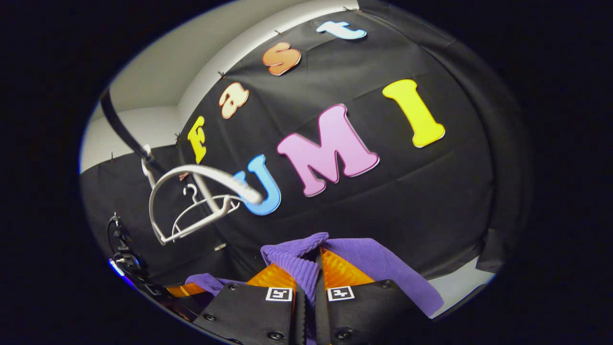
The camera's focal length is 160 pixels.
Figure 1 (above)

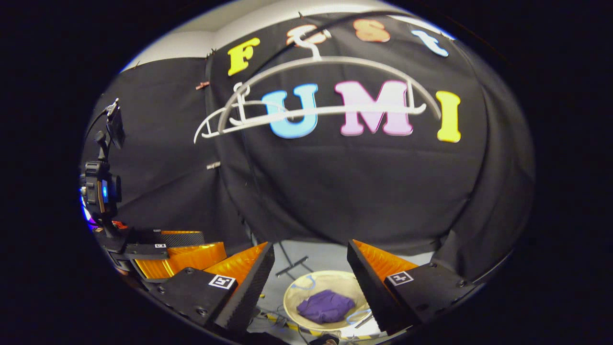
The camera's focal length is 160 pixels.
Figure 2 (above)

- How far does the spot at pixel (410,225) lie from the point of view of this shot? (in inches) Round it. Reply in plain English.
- From the lens, the spot at pixel (410,225) is about 29 in away.
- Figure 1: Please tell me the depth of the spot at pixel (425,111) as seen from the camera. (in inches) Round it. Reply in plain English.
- Measured from the camera, the spot at pixel (425,111) is 14 in away.
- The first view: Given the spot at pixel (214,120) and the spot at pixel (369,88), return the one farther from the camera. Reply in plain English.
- Depth comparison of the spot at pixel (214,120) and the spot at pixel (369,88): the farther is the spot at pixel (214,120).
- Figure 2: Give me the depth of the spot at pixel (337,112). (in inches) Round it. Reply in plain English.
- Looking through the camera, the spot at pixel (337,112) is about 25 in away.
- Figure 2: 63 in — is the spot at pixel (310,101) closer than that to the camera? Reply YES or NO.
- YES.
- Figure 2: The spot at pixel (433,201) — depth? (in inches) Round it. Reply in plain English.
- Seen from the camera, the spot at pixel (433,201) lies at a depth of 24 in.
